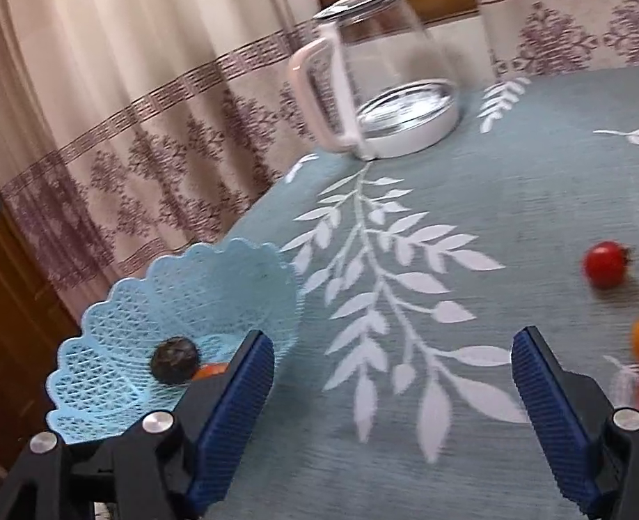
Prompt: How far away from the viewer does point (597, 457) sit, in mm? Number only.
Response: 61

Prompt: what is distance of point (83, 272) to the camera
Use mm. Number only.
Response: 1408

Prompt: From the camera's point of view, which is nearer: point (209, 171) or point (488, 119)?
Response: point (488, 119)

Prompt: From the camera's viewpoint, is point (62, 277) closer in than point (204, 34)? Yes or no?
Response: No

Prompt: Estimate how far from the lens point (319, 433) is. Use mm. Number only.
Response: 243

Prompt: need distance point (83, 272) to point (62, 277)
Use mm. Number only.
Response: 117

